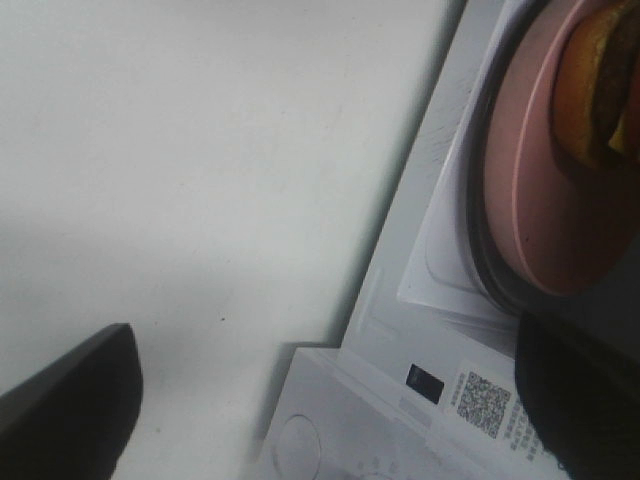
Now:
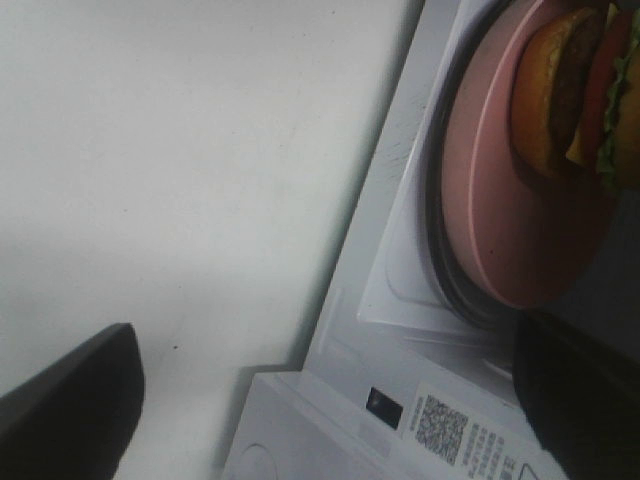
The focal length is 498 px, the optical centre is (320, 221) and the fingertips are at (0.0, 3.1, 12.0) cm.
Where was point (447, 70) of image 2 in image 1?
[494, 55]
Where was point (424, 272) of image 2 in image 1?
[461, 257]
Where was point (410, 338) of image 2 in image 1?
[449, 320]
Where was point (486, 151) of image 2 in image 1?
[532, 136]
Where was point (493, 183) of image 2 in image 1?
[532, 170]
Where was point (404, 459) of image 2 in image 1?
[446, 432]
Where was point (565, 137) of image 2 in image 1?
[608, 125]
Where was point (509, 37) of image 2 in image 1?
[561, 23]
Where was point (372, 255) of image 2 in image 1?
[414, 237]
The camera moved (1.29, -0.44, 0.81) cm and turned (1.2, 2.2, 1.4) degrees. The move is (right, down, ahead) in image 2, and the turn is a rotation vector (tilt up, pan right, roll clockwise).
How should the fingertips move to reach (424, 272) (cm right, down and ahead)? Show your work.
In image 1: (461, 257)
Lens distortion: small
Without the rotation = (461, 257) rotated by (-1.2, -2.2, -1.4) degrees = (442, 264)
Shift in x = 442 - 424 = 18 px
Pixels from centre = 442 - 320 = 122 px
Depth = (focal length * move right - pixels from centre * move ahead) / shift = (498 * 1.29 - 122 * 0.81) / 18 = (642.42 - 98.82) / 18 = 543.6 / 18 = 30.2 cm
Right of the camera = (x - centre x) * depth / focal length = (424 - 320) * 30.2 / 498 = 6.3 cm
Down from the camera = (y - centre y) * depth / focal length = (272 - 221) * 30.2 / 498 = 3.1 cm
From the fingertips = (right, down, depth) - fingertips = (6.3, 3.1, 30.2) - (0.0, 3.1, 12.0) = (6.3, 0.0, 18.2) cm
Between the fingers? no
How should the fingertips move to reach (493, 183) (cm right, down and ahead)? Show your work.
In image 1: (532, 170)
Lens distortion: small
Without the rotation = (532, 170) rotated by (-1.2, -2.2, -1.4) degrees = (508, 176)
Shift in x = 508 - 493 = 15 px
Pixels from centre = 508 - 320 = 188 px
Depth = (focal length * move right - pixels from centre * move ahead) / shift = (498 * 1.29 - 188 * 0.81) / 15 = (642.42 - 152.28) / 15 = 490.14 / 15 = 32.7 cm
Right of the camera = (x - centre x) * depth / focal length = (493 - 320) * 32.7 / 498 = 11.4 cm
Down from the camera = (y - centre y) * depth / focal length = (183 - 221) * 32.7 / 498 = -2.5 cm
From the fingertips = (right, down, depth) - fingertips = (11.4, -2.5, 32.7) - (0.0, 3.1, 12.0) = (11.4, -5.6, 20.7) cm
Between the fingers? no
